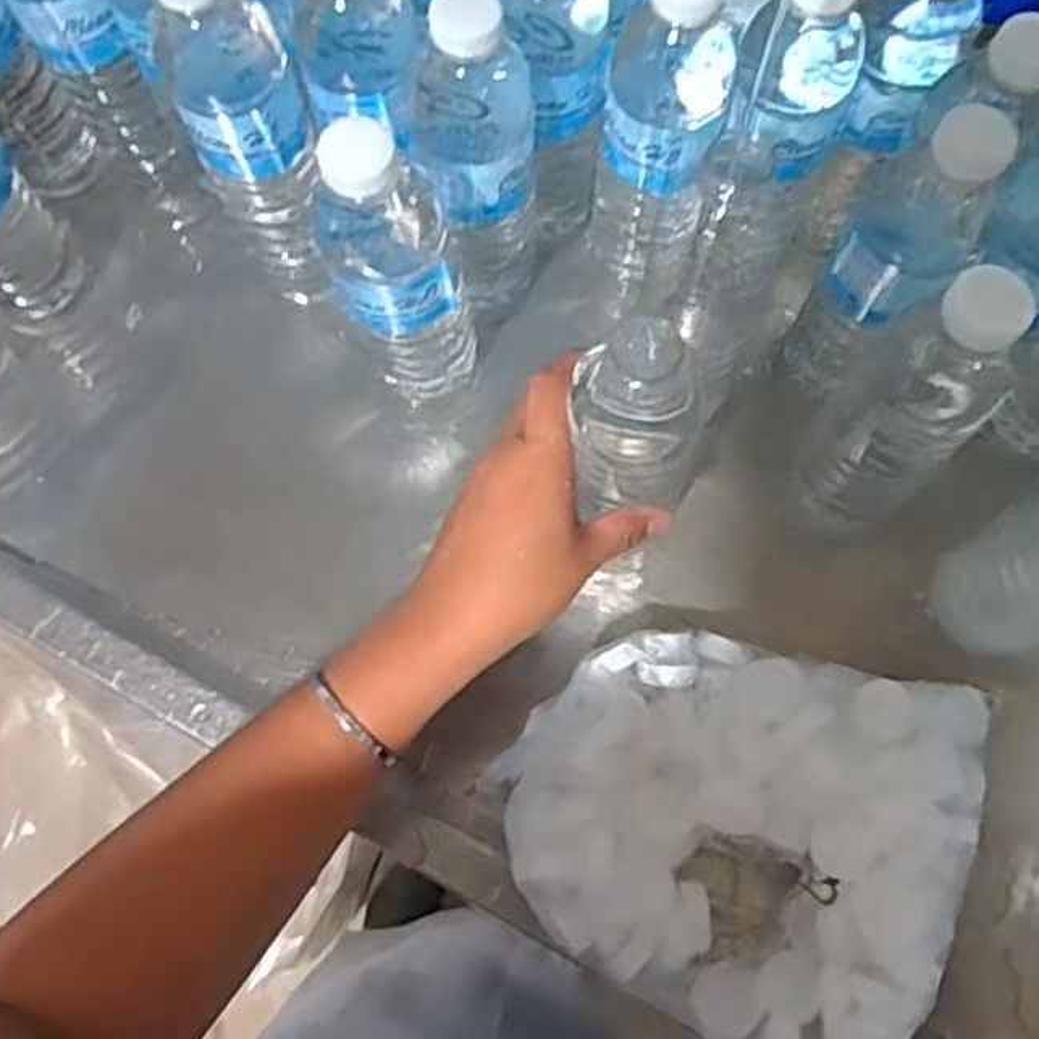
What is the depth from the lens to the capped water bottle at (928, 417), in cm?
44.4
